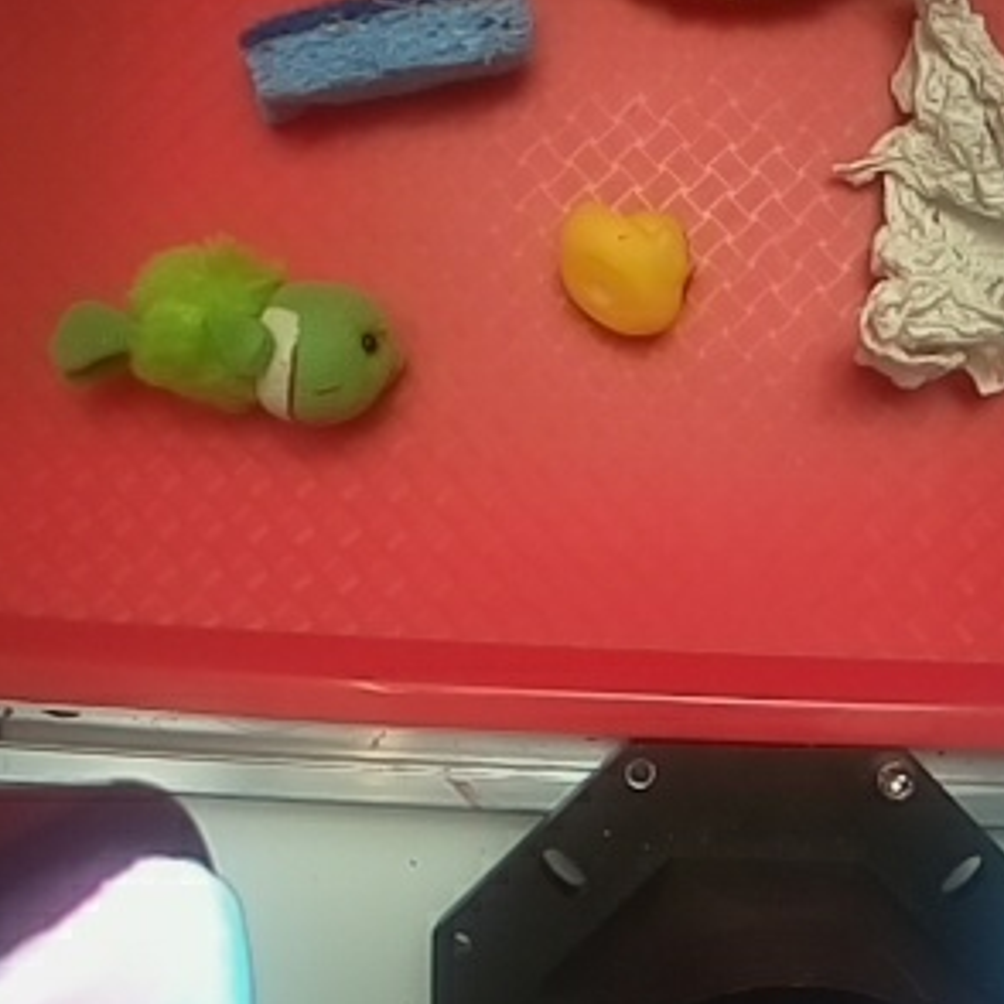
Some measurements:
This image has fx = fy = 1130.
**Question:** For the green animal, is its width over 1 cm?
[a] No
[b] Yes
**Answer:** [b]

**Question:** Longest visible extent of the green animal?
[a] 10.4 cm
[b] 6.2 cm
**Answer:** [b]

